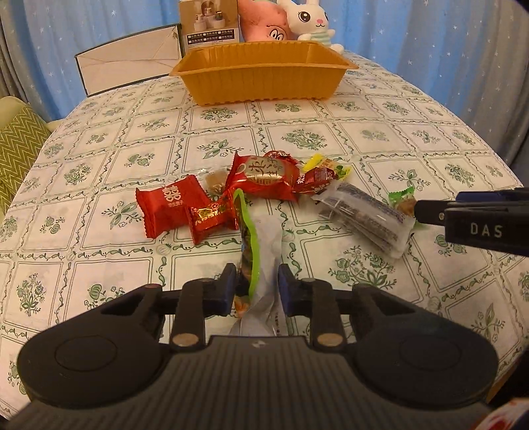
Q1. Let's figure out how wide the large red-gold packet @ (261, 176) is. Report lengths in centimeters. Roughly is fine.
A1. 4 centimeters

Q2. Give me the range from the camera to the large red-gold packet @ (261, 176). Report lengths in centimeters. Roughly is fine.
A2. 21 centimeters

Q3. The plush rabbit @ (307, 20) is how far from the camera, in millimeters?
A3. 441 millimeters

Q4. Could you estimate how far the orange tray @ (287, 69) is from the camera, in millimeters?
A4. 303 millimeters

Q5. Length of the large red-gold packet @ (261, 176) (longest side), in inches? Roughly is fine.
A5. 2 inches

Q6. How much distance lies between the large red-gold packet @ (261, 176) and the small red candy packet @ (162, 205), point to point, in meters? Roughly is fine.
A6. 0.08 meters

